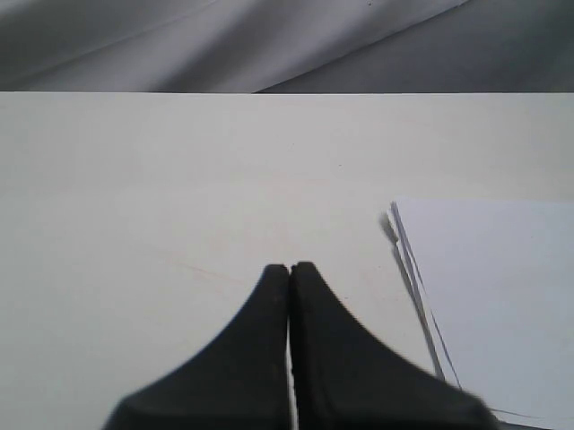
From the end effector fingertips to the paper located at (x=491, y=262) it is 0.31 m.
